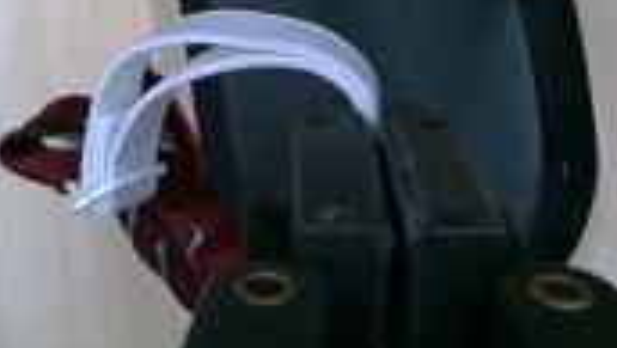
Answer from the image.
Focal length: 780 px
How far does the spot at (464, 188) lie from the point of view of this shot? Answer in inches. Approximately 3.3 in.
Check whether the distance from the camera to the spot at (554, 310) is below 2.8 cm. Nope.
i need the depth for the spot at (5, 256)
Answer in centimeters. Approximately 31.1 cm.
